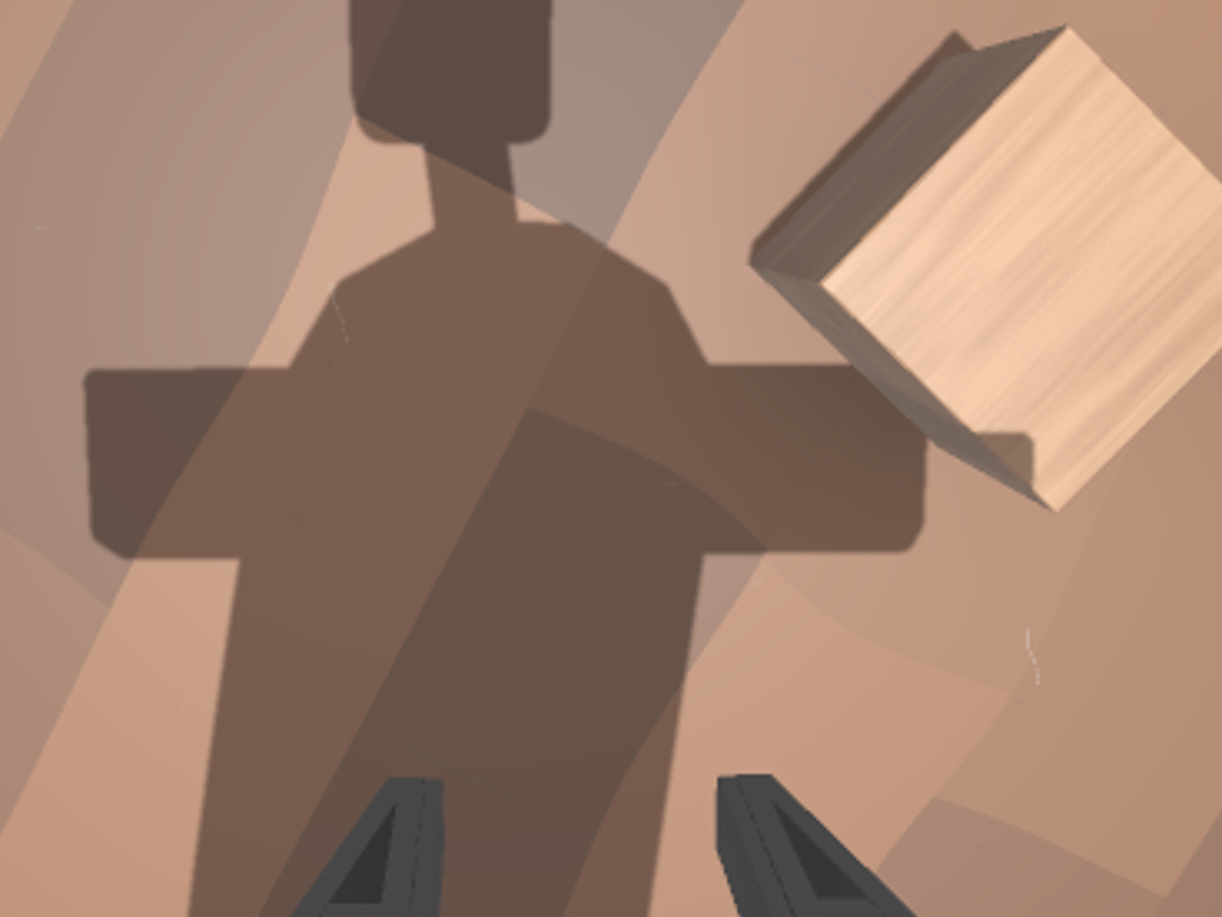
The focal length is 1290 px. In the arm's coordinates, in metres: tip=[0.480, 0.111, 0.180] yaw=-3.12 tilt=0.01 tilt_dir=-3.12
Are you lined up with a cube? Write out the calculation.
Cube: pixel (1027, 260)
Spot straight below the gripper: (534, 537)
Gap right in the picture ≈ 0.076 m
Gap up in the picture ≈ 0.060 m
Picture right, in the arm's axes = (cos(yaw), sin(yaw)) = (cos(-3.12), sin(-3.12)) = (-1.000, -0.022)
Picture up, in the arm's axes = (-sin(yaw), cos(yaw)) = (0.022, -1.000)
Move = gap right * picture right + gap up * picture up = 0.076 * (-1.000, -0.022) + 0.060 * (0.022, -1.000) = (-0.075, -0.062) m
Target = tip + move = (0.480, 0.111) + (-0.075, -0.062) = (0.405, 0.049) m
Distance to move = sqrt((-0.075)^2 + (-0.062)^2) = 0.097 m
Lined up (within 0.02 m)? 0.097 >= 0.02, so no
